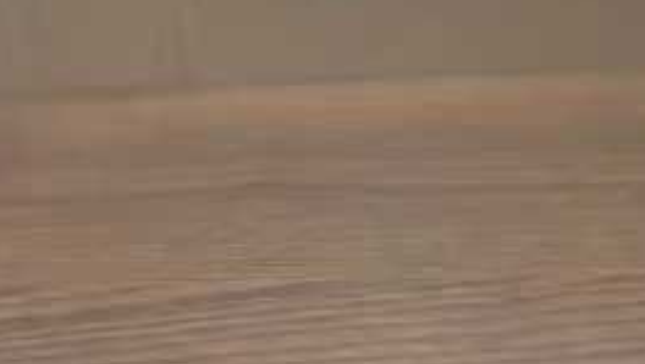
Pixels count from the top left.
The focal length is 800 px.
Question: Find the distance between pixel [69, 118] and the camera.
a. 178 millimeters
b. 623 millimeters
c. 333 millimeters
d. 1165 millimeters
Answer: b.

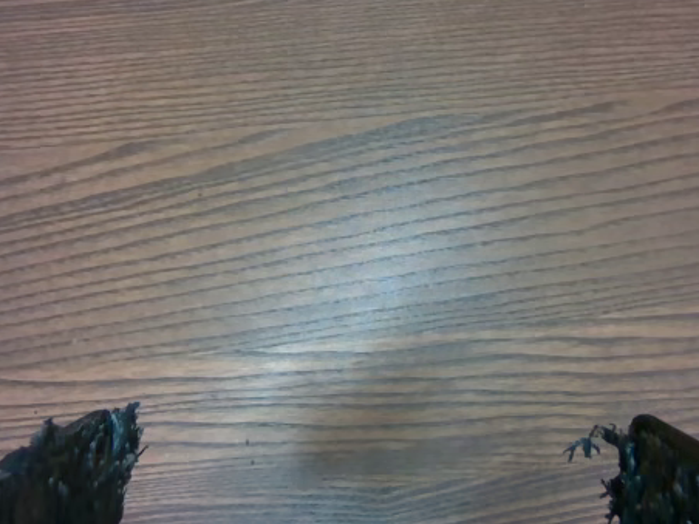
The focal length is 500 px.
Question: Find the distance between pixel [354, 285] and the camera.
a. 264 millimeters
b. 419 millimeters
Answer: a.

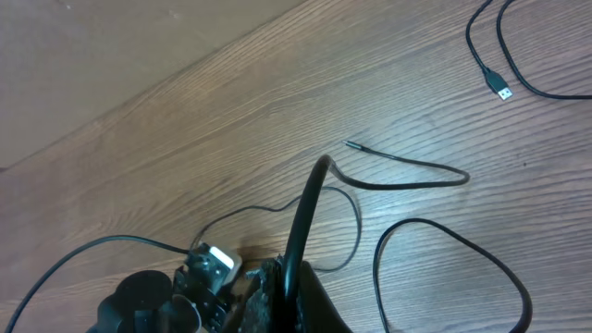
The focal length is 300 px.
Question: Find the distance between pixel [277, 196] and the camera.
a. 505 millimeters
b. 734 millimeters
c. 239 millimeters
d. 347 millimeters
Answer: a.

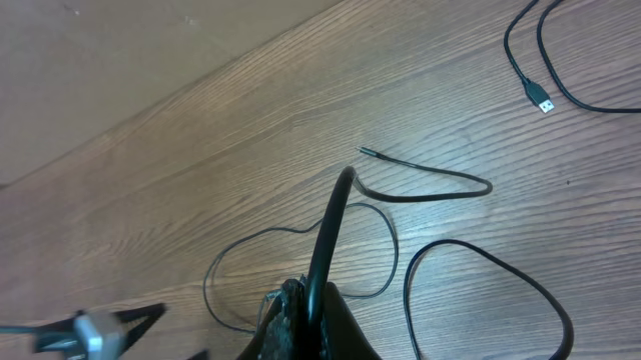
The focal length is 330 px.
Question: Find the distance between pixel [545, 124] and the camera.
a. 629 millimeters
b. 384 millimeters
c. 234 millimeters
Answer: b.

